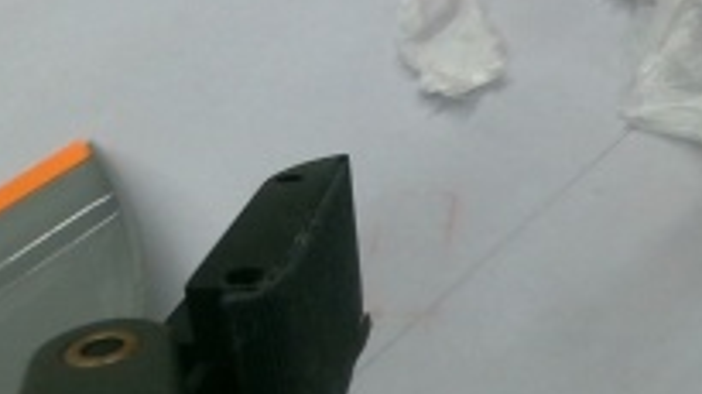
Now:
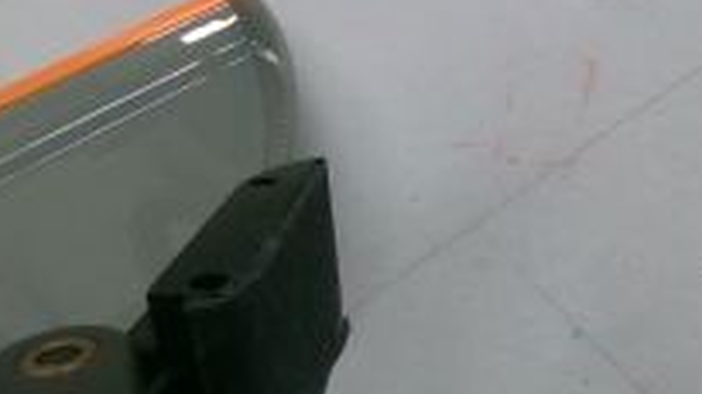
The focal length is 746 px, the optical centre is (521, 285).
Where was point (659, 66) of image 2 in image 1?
[517, 197]
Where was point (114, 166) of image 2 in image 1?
out of view
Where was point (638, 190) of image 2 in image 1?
[499, 337]
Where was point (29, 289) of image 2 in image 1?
out of view
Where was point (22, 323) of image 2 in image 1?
out of view
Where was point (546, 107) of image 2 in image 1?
[408, 251]
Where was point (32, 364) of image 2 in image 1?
on the gripper
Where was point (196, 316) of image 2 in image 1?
on the gripper
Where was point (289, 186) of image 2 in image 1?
on the gripper
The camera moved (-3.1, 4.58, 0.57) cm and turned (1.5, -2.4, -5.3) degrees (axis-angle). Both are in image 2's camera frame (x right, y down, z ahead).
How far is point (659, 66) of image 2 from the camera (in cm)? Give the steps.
Same point in image 1: (517, 197)
Lens distortion: small
With the camera's turn undone = (517, 197) rotated by (-1.5, 2.4, 5.3) degrees = (555, 218)
Shift in y = 218 - 66 = 152 px
Pixels from centre = 218 - 285 = -67 px
Depth = (focal length * move down - pixels from centre * move ahead) / shift = (746 * 4.58 - (-67) * 0.57) / 152 = (3416.68 - (-38.19)) / 152 = 3454.87 / 152 = 22.7 cm
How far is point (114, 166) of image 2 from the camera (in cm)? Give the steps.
Same point in image 1: out of view, so can't triangulate
Depth by eye: about 22.0 cm
